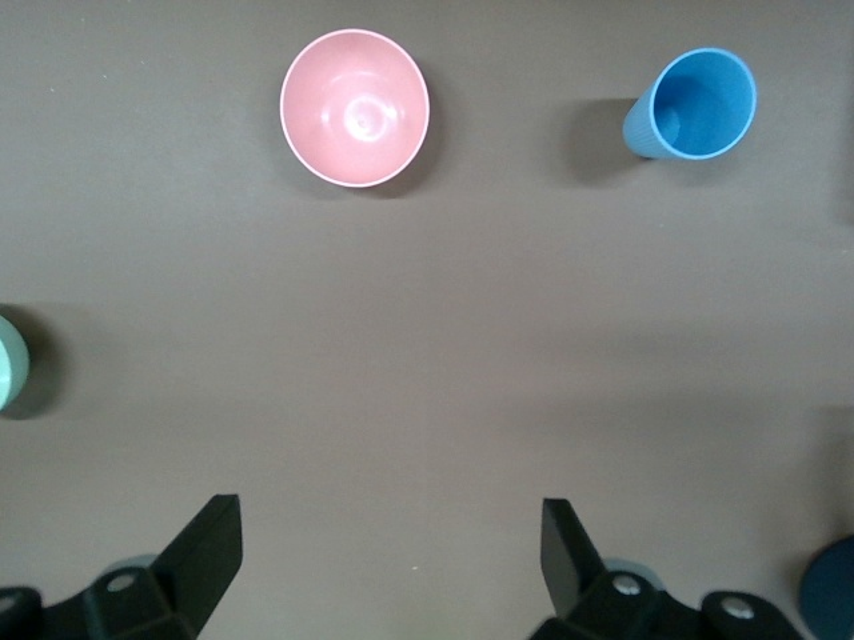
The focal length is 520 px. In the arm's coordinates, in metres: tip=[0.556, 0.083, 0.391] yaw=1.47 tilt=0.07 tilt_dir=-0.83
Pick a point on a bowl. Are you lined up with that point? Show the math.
Bowl: at (354, 107)
Where the gripper would land: (432, 317)
Error right in the image: about -0.074 m
Error up in the image: about 0.212 m
Image right, in the arm's axes = (cos(yaw), sin(yaw)) = (cos(1.47), sin(1.47)) = (0.101, 0.995)
Image up, in the arm's axes = (-sin(yaw), cos(yaw)) = (-0.995, 0.101)
Move = error right * image right + error up * image up = -0.074 * (0.101, 0.995) + 0.212 * (-0.995, 0.101) = (-0.218, -0.052) m
New position = tip + move = (0.556, 0.083) + (-0.218, -0.052) = (0.338, 0.031) m
Distance to move = sqrt((-0.218)^2 + (-0.052)^2) = 0.224 m
Lined up (within 0.02 m)? 0.224 >= 0.02, so no
